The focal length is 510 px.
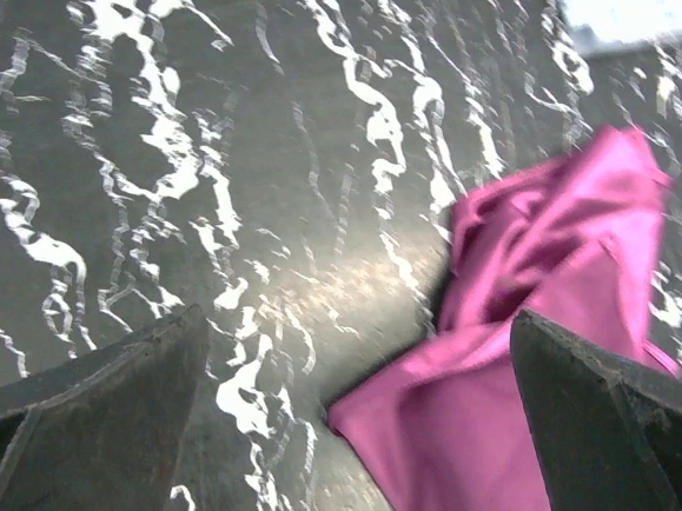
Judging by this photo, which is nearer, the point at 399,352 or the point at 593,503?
the point at 593,503

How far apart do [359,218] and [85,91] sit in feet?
0.611

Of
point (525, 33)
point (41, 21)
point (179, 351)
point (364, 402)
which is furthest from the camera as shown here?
point (525, 33)

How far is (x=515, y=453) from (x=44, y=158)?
310mm

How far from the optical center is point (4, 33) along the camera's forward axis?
0.313 meters

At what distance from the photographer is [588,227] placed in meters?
0.316

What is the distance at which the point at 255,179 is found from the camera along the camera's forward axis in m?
0.327

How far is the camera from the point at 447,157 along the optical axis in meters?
0.355

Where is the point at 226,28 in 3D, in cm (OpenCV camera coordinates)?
(-7.6, -15.1, 34.0)

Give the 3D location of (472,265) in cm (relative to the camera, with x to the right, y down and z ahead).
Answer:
(8.2, 0.6, 31.0)

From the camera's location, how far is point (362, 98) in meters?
0.350

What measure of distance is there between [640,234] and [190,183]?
0.294m

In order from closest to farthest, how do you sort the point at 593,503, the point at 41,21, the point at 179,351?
the point at 593,503 < the point at 179,351 < the point at 41,21

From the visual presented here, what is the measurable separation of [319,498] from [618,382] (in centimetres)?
25.7

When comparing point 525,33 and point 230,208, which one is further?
point 525,33

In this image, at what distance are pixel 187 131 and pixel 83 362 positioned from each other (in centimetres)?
24.9

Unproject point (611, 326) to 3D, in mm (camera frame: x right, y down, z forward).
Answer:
(173, 45, 314)

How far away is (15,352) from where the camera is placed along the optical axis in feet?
0.939

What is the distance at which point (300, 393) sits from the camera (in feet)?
1.020

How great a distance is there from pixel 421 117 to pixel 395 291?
125mm

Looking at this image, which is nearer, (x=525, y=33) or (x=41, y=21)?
(x=41, y=21)

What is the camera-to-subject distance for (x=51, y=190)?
30.3 cm

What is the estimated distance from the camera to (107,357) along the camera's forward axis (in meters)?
0.104
